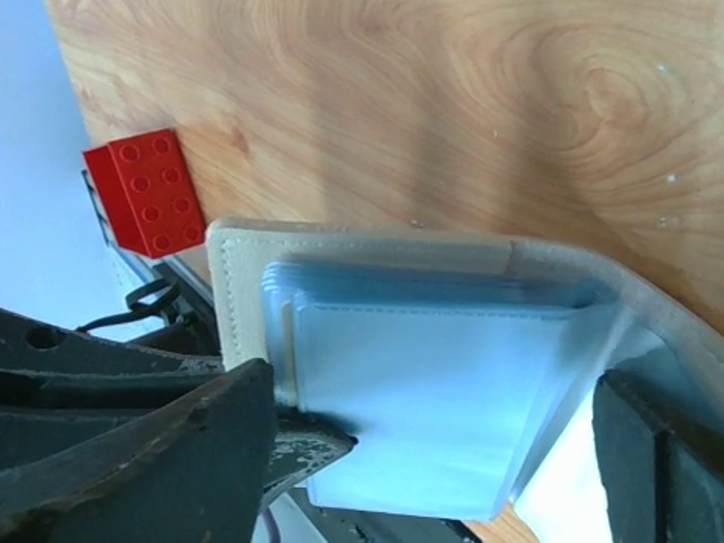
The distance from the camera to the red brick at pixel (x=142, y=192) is 36.4 cm.
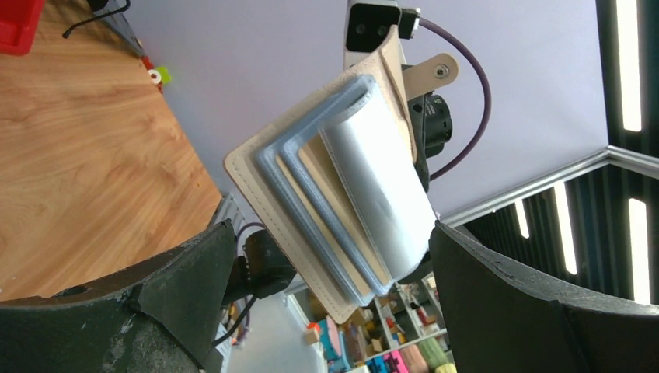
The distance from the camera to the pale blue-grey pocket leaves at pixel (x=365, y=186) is 14.5 cm.
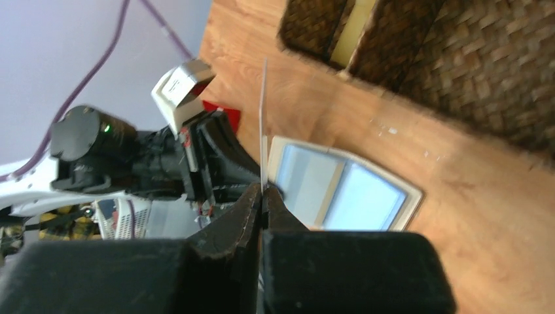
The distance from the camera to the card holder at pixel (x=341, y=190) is 29.1 cm.
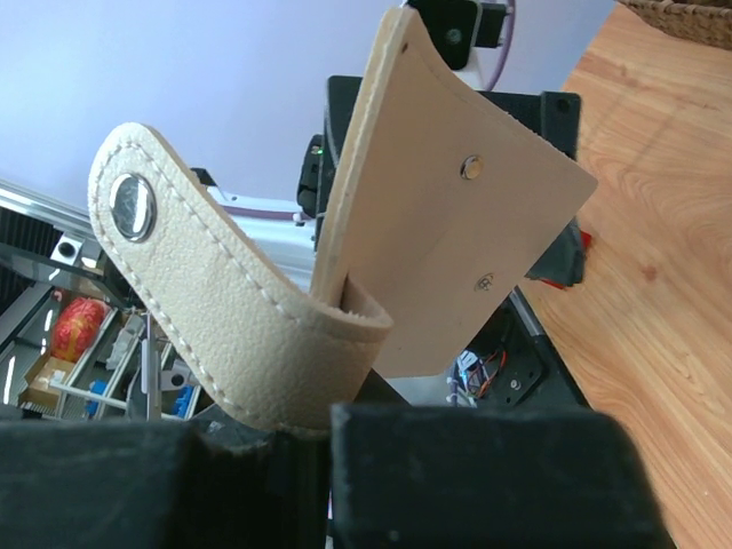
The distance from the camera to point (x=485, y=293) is 18.6 cm.
